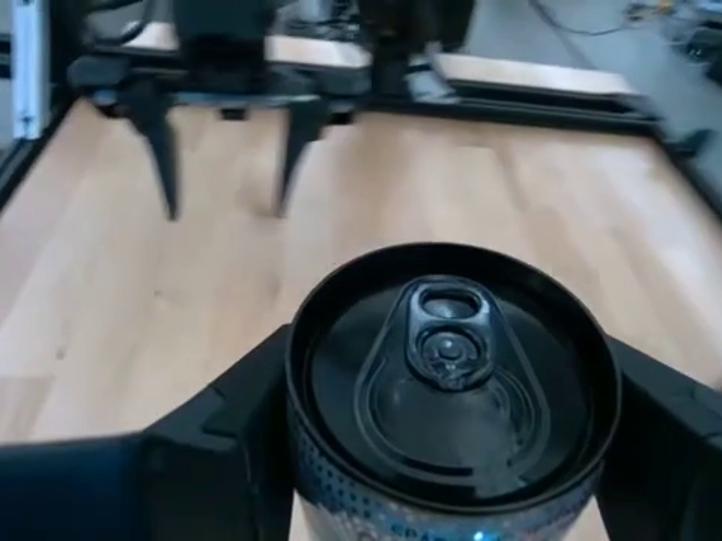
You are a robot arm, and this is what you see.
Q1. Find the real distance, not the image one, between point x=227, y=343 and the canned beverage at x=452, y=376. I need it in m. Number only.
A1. 0.300

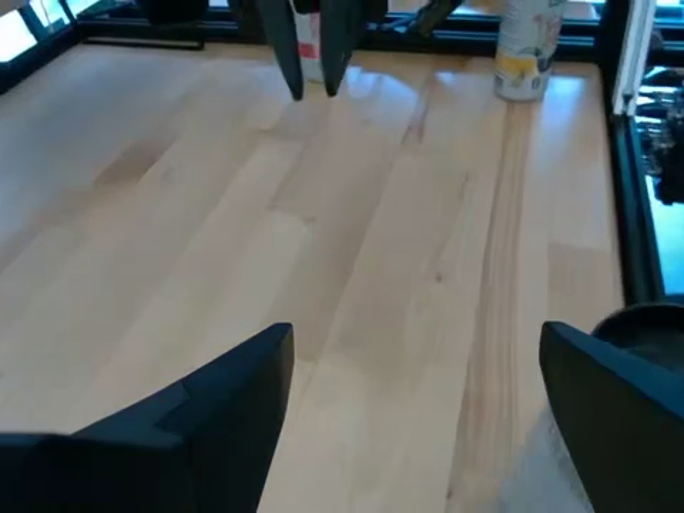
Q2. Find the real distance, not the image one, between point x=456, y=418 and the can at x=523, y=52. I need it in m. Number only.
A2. 0.360

